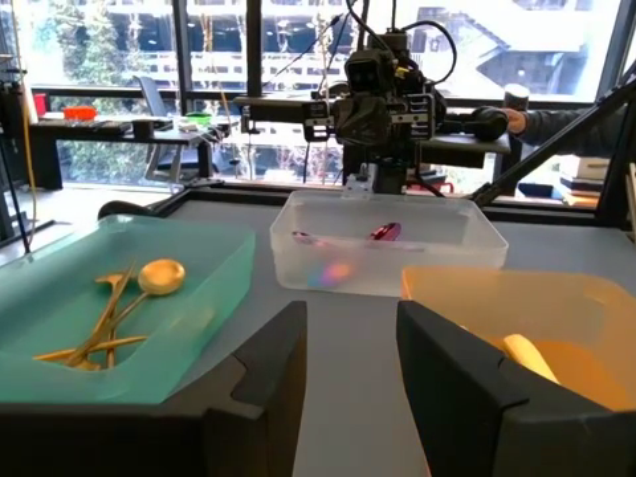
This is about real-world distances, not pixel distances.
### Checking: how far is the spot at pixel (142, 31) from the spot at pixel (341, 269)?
Roughly 353.0 cm

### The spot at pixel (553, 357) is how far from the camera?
Roughly 38.5 cm

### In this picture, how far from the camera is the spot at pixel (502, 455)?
Roughly 5.9 cm

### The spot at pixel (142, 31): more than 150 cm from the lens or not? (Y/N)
Y

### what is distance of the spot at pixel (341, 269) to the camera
Roughly 46.8 cm

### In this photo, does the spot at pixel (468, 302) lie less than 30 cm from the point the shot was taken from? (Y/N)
N

